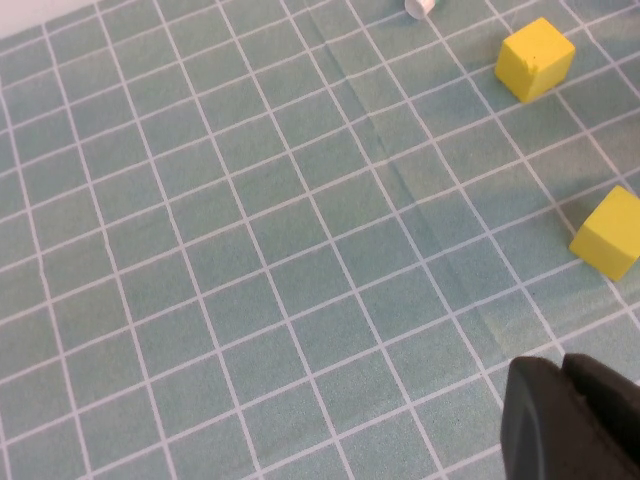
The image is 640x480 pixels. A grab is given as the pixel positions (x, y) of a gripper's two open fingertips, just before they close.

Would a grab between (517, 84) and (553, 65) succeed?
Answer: No

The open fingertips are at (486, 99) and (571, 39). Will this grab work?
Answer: Yes

